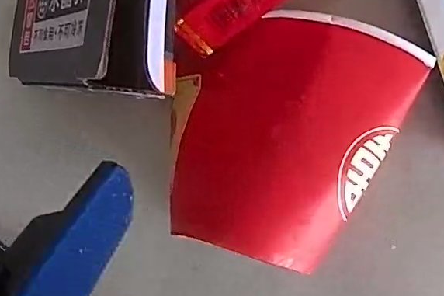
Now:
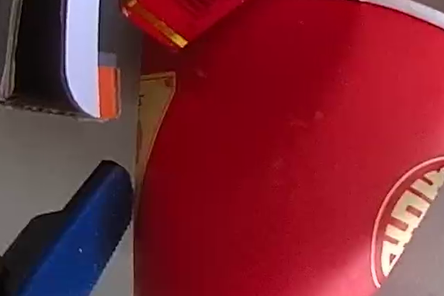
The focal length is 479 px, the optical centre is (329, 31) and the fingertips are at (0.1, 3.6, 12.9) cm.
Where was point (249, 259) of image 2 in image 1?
[257, 189]
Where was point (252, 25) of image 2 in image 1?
[257, 40]
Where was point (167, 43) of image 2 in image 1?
[200, 51]
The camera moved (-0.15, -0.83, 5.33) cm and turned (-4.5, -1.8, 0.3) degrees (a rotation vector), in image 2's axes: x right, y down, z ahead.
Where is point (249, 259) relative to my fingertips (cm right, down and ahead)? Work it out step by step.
Same point in image 1: (257, 189)
Lens distortion: too large to triangulate
Depth by eye ~ 8.6 cm
Right of the camera ~ -1.6 cm
Down from the camera ~ 4.5 cm
Offset = (right, down, depth) - fingertips = (-1.6, 4.5, 8.6) - (0.1, 3.6, 12.9) = (-1.7, 0.9, -4.3) cm
If I closed now, would that point be between the fingertips? maybe
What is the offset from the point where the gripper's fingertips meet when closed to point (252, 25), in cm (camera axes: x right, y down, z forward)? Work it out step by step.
Same point in image 1: (257, 40)
Lens distortion: small
Without the rotation = (257, 40) rotated by (4.5, 1.8, -0.3) degrees = (272, 3)
Disparity in y = 3 - 25 = -22 px
Pixels from centre = 3 - 31 = -28 px
Depth = (focal length * move down - pixels from centre * move ahead) / disparity = (479 * (-0.83) - (-28) * 5.33) / (-22) = (-397.57 - (-149.24)) / (-22) = -248.33 / (-22) = 11.3 cm
Right of the camera = (x - centre x) * depth / focal length = (252 - 329) * 11.3 / 479 = -1.8 cm
Down from the camera = (y - centre y) * depth / focal length = (25 - 31) * 11.3 / 479 = -0.1 cm
Offset = (right, down, depth) - fingertips = (-1.8, -0.1, 11.3) - (0.1, 3.6, 12.9) = (-1.9, -3.7, -1.6) cm
If I closed now, would that point be between the fingertips? no
